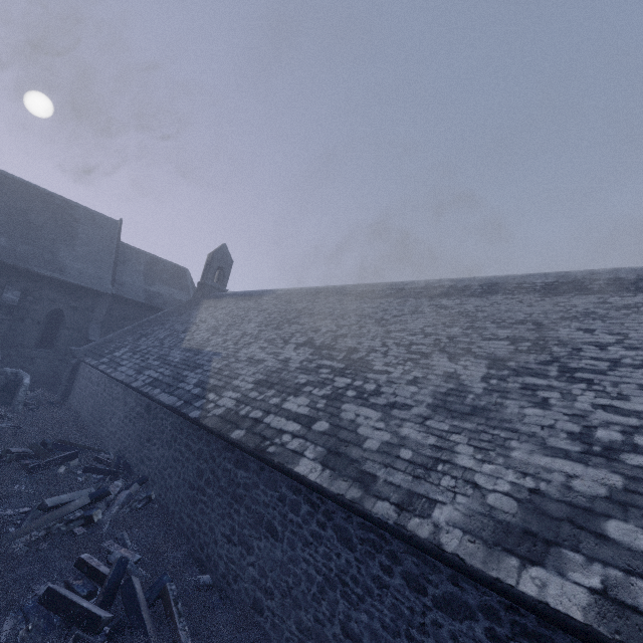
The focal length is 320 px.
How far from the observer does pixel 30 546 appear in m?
6.02

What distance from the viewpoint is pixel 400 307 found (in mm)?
11258

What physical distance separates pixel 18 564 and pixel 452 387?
28.2ft

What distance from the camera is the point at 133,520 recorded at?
24.5 feet

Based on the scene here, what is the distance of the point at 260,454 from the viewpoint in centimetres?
626

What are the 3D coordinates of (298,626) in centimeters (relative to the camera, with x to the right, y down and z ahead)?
(-35, 468, 493)

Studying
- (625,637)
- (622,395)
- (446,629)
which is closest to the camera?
(625,637)

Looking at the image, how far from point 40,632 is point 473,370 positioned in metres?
8.20

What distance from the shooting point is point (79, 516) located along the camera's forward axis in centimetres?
679

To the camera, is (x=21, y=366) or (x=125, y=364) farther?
(x=21, y=366)

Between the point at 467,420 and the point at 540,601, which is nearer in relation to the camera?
the point at 540,601

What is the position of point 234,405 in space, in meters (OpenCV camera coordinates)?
(-2.23, 2.16, 8.27)

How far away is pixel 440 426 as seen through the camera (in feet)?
18.3

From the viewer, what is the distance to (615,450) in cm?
425

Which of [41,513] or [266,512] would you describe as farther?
[41,513]

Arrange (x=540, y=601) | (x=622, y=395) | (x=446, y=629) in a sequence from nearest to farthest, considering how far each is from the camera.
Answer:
(x=540, y=601) < (x=446, y=629) < (x=622, y=395)

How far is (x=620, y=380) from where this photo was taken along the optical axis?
5.36m

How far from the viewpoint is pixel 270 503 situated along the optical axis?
600cm

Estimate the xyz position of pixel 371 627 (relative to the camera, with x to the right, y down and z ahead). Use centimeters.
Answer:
(66, 403, 424)

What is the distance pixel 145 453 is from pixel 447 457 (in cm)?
921

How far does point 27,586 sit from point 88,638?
192cm

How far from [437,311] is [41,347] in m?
23.0

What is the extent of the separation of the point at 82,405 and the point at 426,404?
677 inches
